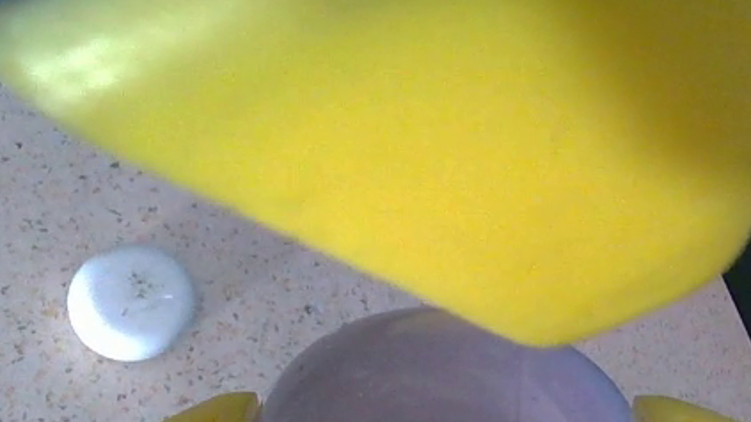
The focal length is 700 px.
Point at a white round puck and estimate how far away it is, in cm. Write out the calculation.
Location: (130, 302)
Edges: (112, 250), (151, 357)
Apparent span = √((151 − 112)² + (357 − 250)²) = 114 px
Physical span ≈ 4.7 cm
Distance = focal length × physical span / apparent span = 700 × 4.7 / 114 = 28.9 cm
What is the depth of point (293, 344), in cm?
33.7
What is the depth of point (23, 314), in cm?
27.2
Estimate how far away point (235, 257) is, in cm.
34.1
